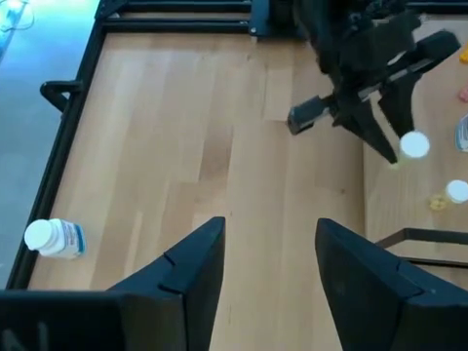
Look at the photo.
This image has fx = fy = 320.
Question: Cutting a strip off one side of this photo to lose the small medicine bottle seen at (53,235) but keep the small white-capped bottle seen at (456,194), which side should I cut, left or right?
Answer: left

Question: If one arm comes in from the left edge of the photo and another from the right, which arm is nearer to the small medicine bottle seen at (53,235), right or left?
Answer: left

Question: Is the small white-capped bottle seen at (456,194) closer to the right or left edge of the photo?
Answer: right

